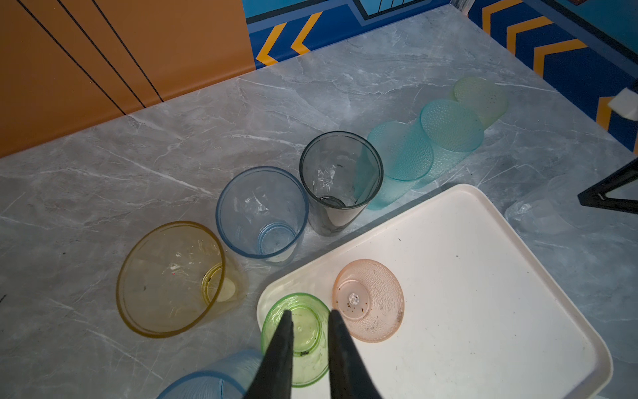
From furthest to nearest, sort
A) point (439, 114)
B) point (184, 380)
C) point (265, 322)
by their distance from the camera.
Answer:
point (439, 114) → point (265, 322) → point (184, 380)

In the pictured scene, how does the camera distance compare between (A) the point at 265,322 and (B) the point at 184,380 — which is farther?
(A) the point at 265,322

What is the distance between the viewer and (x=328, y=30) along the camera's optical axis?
513 millimetres

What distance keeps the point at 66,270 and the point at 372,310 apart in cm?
41.9

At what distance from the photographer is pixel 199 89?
467 millimetres

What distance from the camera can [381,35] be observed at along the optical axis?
528 millimetres

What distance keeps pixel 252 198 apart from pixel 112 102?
1.285 ft

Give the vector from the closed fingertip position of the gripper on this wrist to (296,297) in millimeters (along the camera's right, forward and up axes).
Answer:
(-15, 137, -47)

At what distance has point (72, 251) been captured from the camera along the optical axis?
31.8 cm

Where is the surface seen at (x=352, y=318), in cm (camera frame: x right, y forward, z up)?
(5.3, 28.8, -14.8)

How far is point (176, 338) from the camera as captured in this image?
0.923 ft

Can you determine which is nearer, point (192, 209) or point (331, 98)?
point (192, 209)

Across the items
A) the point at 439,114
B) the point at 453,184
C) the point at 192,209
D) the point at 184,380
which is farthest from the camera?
the point at 453,184

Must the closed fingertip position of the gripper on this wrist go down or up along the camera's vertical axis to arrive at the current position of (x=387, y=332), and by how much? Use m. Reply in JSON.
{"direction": "down", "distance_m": 0.076}

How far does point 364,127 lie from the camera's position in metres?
0.419

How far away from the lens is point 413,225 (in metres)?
0.343

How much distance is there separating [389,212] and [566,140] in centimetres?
38.1

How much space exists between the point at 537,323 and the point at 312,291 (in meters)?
0.300

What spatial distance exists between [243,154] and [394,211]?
0.878 feet

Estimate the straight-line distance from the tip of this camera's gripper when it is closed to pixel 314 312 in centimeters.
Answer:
21.3

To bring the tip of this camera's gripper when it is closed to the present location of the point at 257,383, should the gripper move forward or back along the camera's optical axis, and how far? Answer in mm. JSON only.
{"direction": "back", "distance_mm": 34}

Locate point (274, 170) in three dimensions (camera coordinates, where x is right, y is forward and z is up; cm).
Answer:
(-3.6, 21.8, 2.3)

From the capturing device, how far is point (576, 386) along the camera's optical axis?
0.884 ft

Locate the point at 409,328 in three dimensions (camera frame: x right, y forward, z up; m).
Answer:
(0.127, 0.289, -0.161)

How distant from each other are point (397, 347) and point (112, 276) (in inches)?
15.37

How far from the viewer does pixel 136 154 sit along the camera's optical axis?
38.4cm
